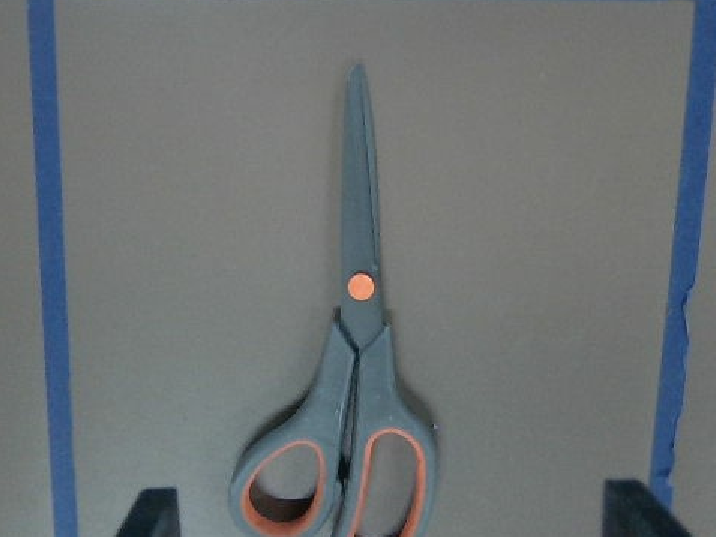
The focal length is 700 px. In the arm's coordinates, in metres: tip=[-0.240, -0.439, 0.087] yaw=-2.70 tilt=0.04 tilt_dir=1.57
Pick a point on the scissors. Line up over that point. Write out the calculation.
Scissors: at (353, 402)
Going straight down, the gripper lands at: (373, 363)
Gap right in the image ≈ -0.008 m
Gap up in the image ≈ -0.017 m
Image right, in the arm's axes = (cos(yaw), sin(yaw)) = (cos(-2.70), sin(-2.70)) = (-0.904, -0.427)
Image up, in the arm's axes = (-sin(yaw), cos(yaw)) = (0.427, -0.904)
Move = gap right × image right + gap up × image up = -0.008 × (-0.904, -0.427) + (-0.017) × (0.427, -0.904) = (0.000, 0.019) m
New position = tip + move = (-0.240, -0.439) + (0.000, 0.019) = (-0.240, -0.420) m
Distance to move = √(0.000² + 0.019²) = 0.019 m
Lined up before moving (within 0.02 m)? 0.019 < 0.02, so yes
